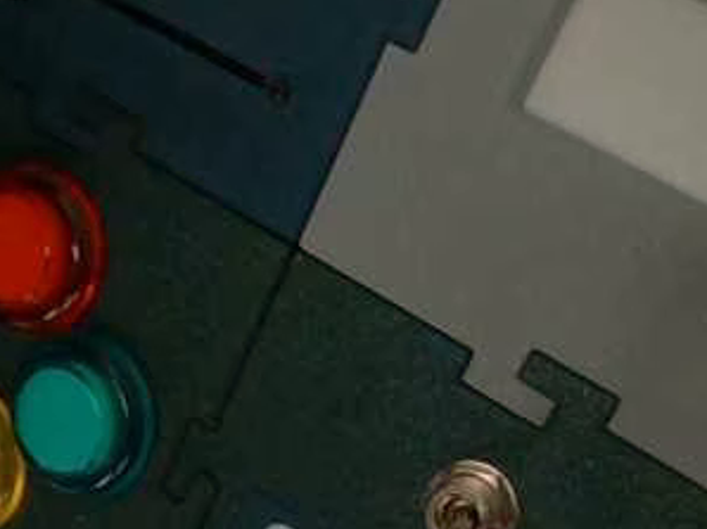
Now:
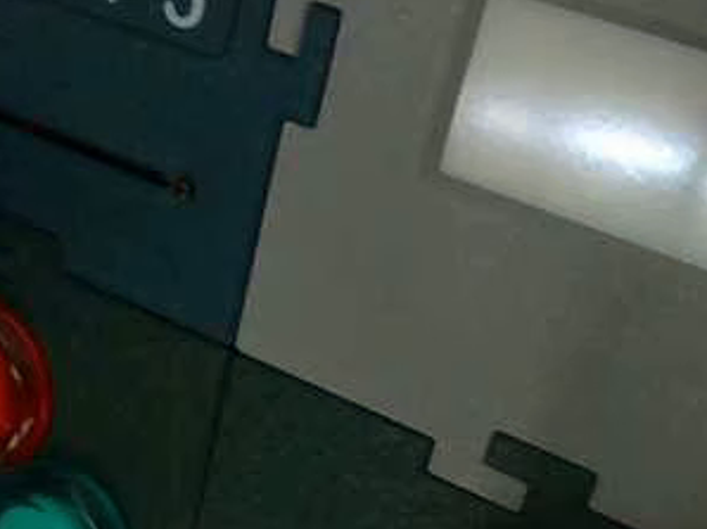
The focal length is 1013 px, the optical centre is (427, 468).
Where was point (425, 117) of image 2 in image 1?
[519, 58]
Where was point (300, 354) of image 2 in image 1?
[359, 258]
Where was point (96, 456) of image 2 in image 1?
[136, 334]
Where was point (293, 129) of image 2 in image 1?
[395, 51]
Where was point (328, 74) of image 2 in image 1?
[437, 7]
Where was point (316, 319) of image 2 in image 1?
[382, 226]
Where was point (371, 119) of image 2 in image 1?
[468, 52]
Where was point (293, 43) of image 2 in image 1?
out of view
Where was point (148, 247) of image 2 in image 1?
[231, 141]
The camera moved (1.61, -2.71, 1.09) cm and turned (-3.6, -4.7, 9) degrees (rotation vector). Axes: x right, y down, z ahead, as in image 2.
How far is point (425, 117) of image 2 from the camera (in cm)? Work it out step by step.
Same point in image 1: (519, 58)
Lens distortion: small
With the camera's turn undone = (519, 58) rotated by (3.6, 4.7, -9) degrees = (534, -38)
Parallax in y = -38 - 117 = -155 px
Pixels from centre = -38 - 468 = -506 px
Depth = (focal length * move down - pixels from centre * move ahead) / parallax = (1013 * (-2.71) - (-506) * 1.09) / (-155) = (-2745.23 - (-551.54)) / (-155) = -2193.69 / (-155) = 14.2 cm
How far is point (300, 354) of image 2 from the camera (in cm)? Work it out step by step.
Same point in image 1: (359, 258)
Lens distortion: small
With the camera's turn undone = (359, 258) rotated by (3.6, 4.7, -9) degrees = (404, 199)
Parallax in y = 199 - 354 = -155 px
Pixels from centre = 199 - 468 = -269 px
Depth = (focal length * move down - pixels from centre * move ahead) / parallax = (1013 * (-2.71) - (-269) * 1.09) / (-155) = (-2745.23 - (-293.21)) / (-155) = -2452.02 / (-155) = 15.8 cm
